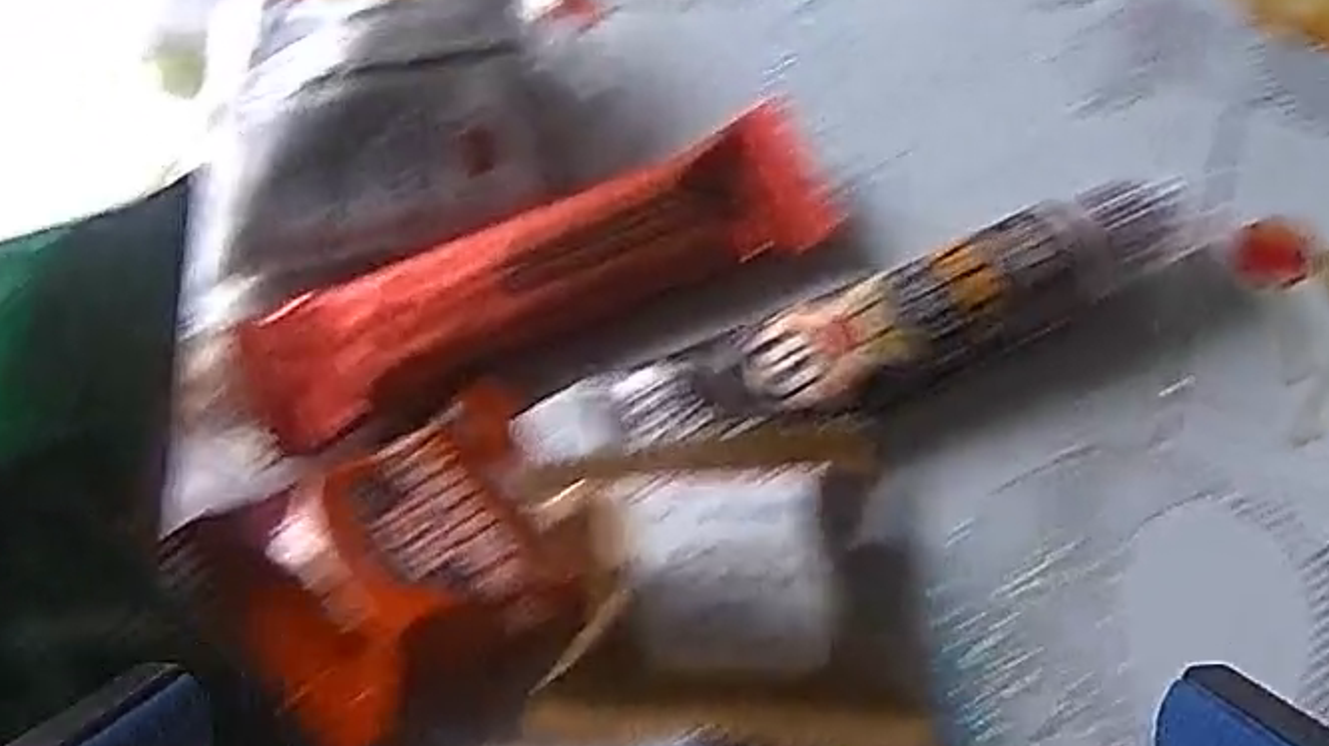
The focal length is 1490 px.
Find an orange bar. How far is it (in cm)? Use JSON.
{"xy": [537, 268], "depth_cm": 28.6}
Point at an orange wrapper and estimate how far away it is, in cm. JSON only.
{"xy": [418, 549], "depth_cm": 24.4}
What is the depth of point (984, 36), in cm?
32.9
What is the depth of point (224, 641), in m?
0.232
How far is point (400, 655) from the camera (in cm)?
23.0
